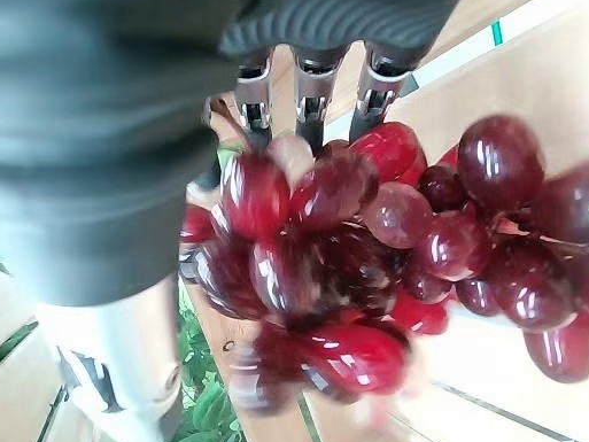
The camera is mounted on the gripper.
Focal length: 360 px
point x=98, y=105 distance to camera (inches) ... 2
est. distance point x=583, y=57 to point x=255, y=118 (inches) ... 5
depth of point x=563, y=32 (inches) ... 6
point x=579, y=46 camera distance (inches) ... 5
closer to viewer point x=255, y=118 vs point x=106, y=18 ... point x=106, y=18
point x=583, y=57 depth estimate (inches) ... 5
